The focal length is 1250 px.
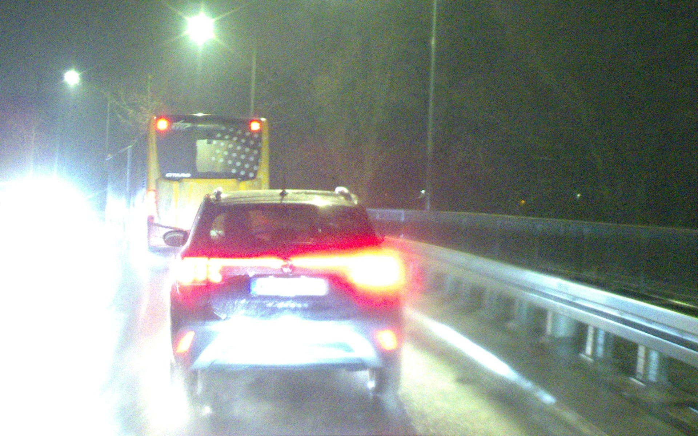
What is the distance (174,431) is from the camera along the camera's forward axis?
794cm

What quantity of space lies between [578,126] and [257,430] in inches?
1121

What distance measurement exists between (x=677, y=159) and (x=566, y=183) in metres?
4.69

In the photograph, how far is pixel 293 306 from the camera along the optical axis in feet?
27.0

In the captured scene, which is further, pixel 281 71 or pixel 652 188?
pixel 281 71

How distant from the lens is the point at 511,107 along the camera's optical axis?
3405 cm

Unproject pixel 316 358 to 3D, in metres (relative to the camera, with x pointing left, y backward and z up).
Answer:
(0.20, -8.22, -0.95)

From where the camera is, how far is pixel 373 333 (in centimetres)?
828

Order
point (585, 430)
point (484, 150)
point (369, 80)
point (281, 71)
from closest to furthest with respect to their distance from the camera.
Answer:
point (585, 430) → point (484, 150) → point (369, 80) → point (281, 71)

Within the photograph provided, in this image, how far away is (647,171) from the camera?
3378 cm

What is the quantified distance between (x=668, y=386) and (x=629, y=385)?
30cm

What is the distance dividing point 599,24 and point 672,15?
8.94 feet

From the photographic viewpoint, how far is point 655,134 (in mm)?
33575

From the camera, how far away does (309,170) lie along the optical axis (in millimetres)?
8176

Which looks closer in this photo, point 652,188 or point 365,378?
point 365,378

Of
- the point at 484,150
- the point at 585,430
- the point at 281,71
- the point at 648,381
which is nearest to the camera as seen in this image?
the point at 585,430

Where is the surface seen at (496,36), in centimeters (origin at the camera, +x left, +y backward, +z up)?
(-493, -4102, 579)

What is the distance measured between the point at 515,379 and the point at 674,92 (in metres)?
21.8

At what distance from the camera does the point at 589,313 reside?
10.0 metres

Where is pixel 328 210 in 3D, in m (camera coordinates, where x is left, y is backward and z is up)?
(0.12, -8.35, 0.02)

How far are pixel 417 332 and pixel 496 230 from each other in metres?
17.6

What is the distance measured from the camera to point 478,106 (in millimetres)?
33086

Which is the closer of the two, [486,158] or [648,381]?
[648,381]
